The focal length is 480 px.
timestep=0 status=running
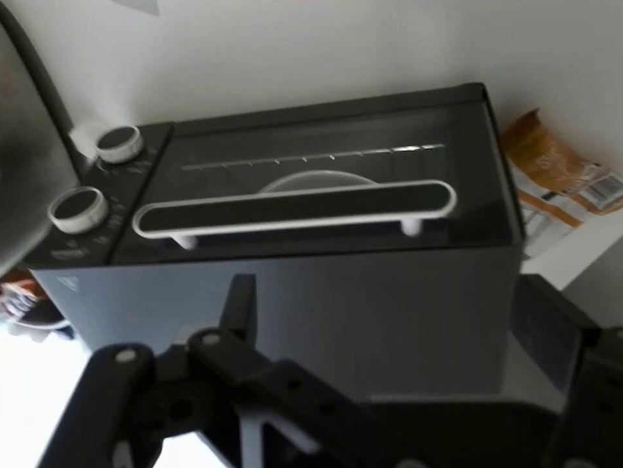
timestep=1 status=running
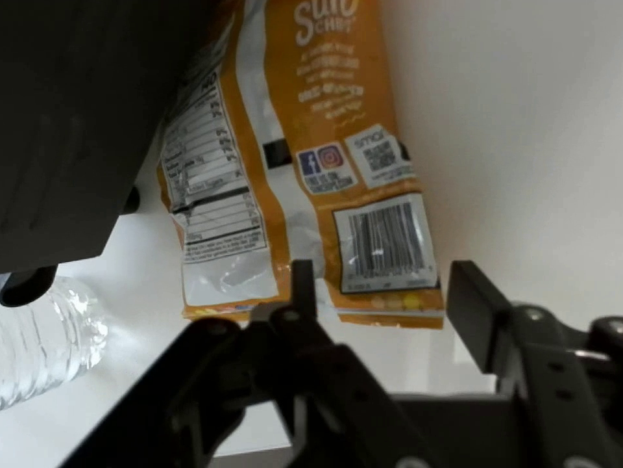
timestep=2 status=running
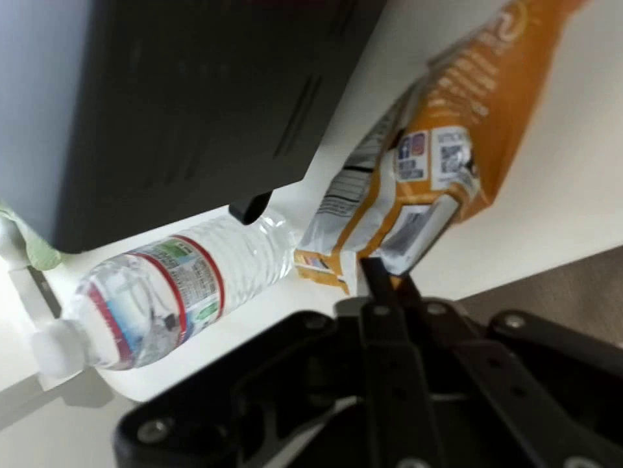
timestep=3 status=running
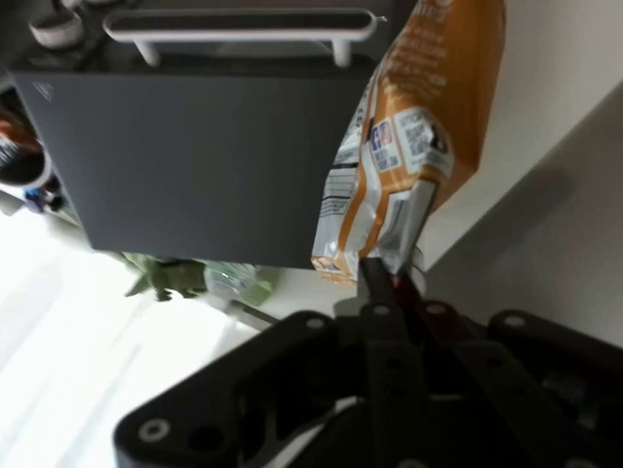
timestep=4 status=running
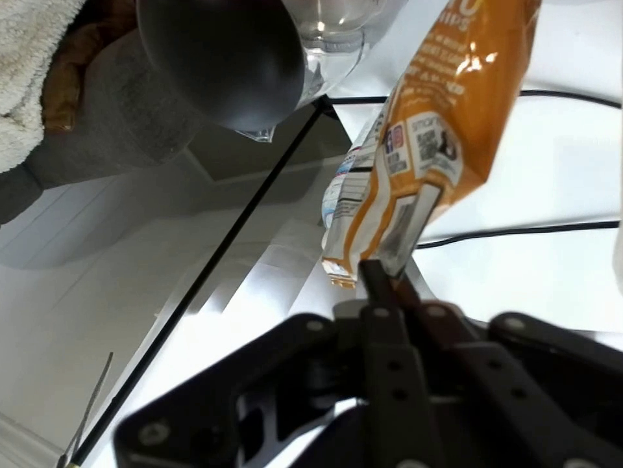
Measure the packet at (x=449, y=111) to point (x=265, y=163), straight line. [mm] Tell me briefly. The distance is about 1746 mm.
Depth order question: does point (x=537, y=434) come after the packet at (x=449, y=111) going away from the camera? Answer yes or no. No.
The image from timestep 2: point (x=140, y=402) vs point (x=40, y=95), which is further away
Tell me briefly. Point (x=140, y=402) is farther.
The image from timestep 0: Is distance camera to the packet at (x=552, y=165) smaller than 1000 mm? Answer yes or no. Yes.
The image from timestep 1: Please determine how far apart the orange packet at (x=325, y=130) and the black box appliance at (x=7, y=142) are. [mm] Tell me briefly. About 111 mm.
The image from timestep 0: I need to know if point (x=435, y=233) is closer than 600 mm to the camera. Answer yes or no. Yes.
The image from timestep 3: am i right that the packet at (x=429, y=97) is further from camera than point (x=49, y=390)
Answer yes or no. No.
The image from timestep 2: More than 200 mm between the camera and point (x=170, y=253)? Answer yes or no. Yes.
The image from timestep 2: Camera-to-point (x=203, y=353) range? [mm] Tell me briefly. Approximately 474 mm.
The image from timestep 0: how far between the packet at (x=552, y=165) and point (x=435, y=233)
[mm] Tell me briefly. Roughly 200 mm in a straight line.
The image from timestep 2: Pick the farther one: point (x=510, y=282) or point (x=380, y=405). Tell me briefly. Point (x=510, y=282) is further.
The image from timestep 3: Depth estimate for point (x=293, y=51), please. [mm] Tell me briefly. Roughly 364 mm from the viewpoint.
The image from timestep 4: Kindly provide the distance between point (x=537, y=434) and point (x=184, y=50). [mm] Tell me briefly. They're about 263 mm apart.
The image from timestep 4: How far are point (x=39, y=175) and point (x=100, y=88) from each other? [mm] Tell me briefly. I'd say 442 mm.
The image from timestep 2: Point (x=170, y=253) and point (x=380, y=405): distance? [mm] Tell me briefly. Just about 210 mm.
